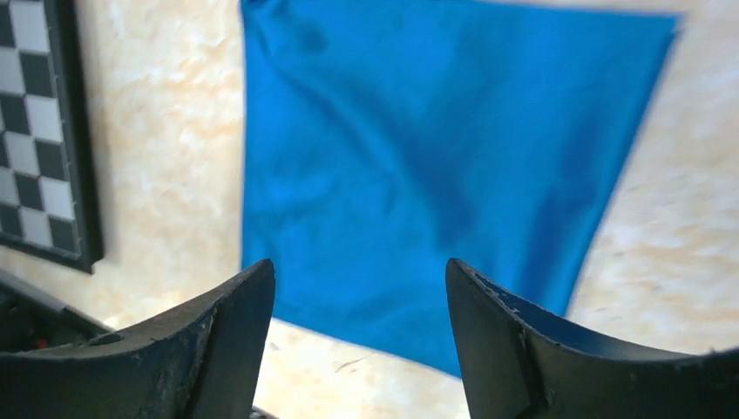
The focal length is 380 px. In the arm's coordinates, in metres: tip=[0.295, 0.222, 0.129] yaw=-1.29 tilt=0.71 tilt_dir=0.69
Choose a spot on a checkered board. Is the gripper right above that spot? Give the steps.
Checkered board: pixel (39, 131)
Spot straight below the gripper: (416, 206)
Offset right in the image ≈ -0.327 m
Offset up in the image ≈ 0.045 m
Image right, in the arm's axes = (cos(yaw), sin(yaw)) = (cos(-1.29), sin(-1.29)) = (0.277, -0.961)
Image up, in the arm's axes = (-sin(yaw), cos(yaw)) = (0.961, 0.277)
Move = offset right · image right + offset up · image up = -0.327 · (0.277, -0.961) + 0.045 · (0.961, 0.277) = (-0.047, 0.327) m
New position = tip + move = (0.295, 0.222) + (-0.047, 0.327) = (0.248, 0.549) m
Length of the move = √((-0.047)² + 0.327²) = 0.330 m
Lined up (within 0.02 m)? 0.330 ≥ 0.02, so no
